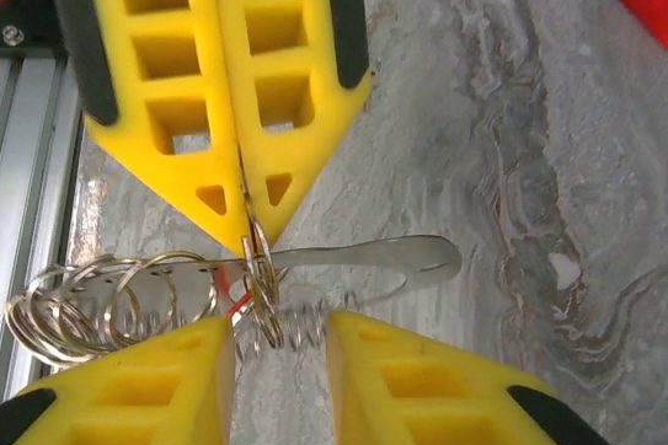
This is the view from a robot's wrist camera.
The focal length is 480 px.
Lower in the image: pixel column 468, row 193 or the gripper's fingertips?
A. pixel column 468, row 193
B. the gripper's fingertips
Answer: B
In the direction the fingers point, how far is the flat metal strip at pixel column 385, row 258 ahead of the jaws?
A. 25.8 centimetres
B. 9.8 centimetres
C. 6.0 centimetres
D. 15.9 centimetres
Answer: D
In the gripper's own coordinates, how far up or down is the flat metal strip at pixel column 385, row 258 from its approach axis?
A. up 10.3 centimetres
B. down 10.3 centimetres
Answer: B
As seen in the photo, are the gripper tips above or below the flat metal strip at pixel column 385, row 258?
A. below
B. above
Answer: A
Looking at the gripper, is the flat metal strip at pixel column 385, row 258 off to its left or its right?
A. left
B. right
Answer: B
